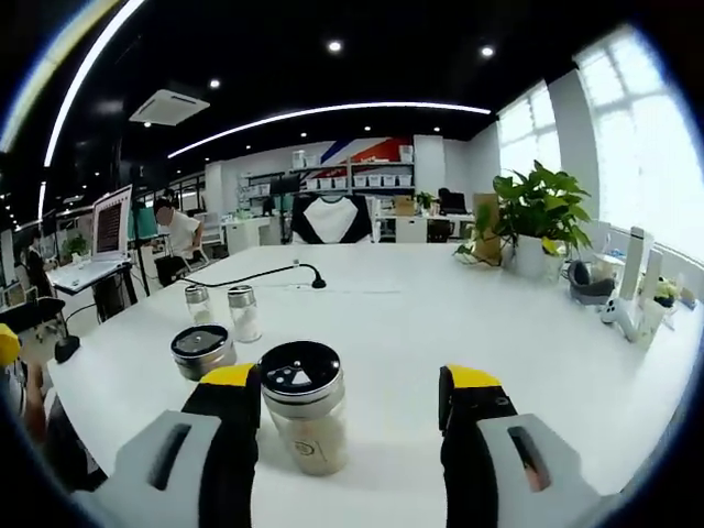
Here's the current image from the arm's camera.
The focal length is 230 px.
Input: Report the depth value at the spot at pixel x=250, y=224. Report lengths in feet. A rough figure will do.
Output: 11
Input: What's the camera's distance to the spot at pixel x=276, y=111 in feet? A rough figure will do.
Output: 12
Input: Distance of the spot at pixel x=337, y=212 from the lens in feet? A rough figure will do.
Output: 4
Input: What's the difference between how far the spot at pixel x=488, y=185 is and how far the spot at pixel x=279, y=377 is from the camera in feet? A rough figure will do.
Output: 12
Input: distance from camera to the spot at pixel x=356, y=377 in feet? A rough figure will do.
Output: 1
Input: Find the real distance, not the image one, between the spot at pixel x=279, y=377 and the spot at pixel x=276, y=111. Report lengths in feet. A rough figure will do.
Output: 15
